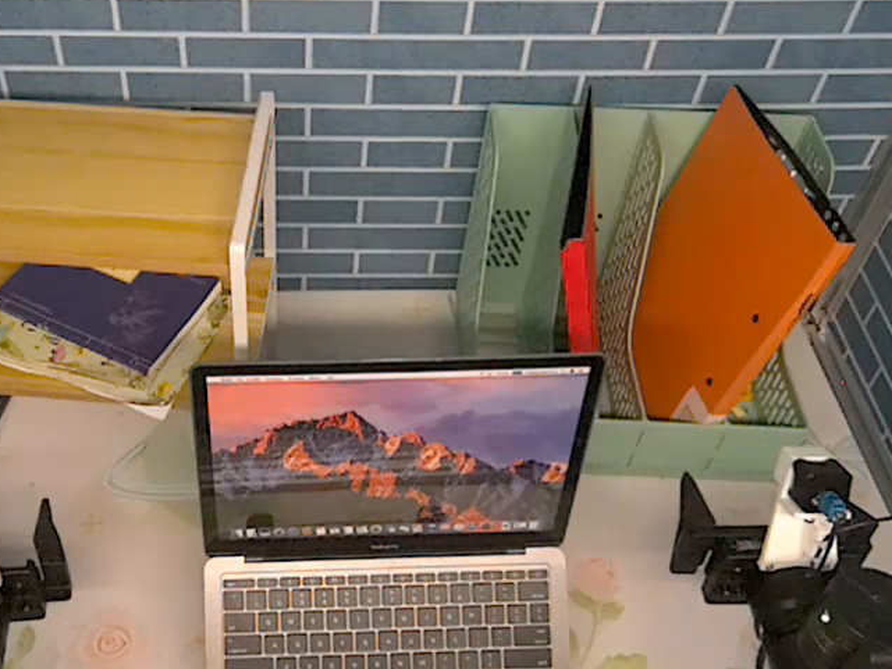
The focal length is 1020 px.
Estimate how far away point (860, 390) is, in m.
1.216
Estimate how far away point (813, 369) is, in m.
1.189
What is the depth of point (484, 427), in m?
0.773
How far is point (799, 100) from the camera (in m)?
1.065
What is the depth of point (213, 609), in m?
0.852
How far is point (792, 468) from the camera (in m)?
0.713
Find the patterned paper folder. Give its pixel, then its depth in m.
(642, 182), 1.060 m
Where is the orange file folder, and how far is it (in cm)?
(746, 231), 85.1 cm
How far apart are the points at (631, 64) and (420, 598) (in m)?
0.576
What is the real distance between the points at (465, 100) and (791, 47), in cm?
32.3
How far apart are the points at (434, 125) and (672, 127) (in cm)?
24.0
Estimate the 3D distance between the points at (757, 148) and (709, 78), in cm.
14.6
